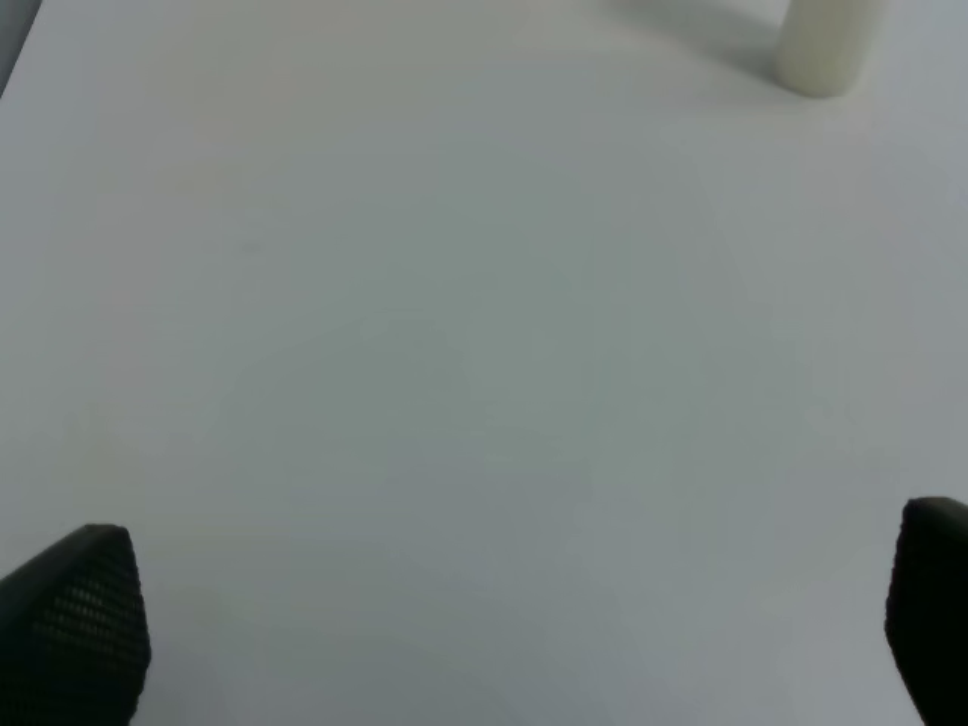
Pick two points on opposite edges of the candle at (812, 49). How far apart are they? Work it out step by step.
Physical size ≈ 4.9 cm
Opposite edges: (775, 49), (870, 49)
Size in the image = 870 - 775 = 95 px
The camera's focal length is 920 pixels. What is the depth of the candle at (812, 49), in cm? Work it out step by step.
Depth = focal length * physical size / size in the image = 920 * 4.9 / 95 = 47.5 cm
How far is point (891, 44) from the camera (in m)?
0.548
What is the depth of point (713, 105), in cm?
51.5
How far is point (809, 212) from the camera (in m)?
0.474
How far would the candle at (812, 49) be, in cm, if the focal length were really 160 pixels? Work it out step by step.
Depth = focal length * physical size / size in the image = 160 * 4.9 / 95 = 8.3 cm
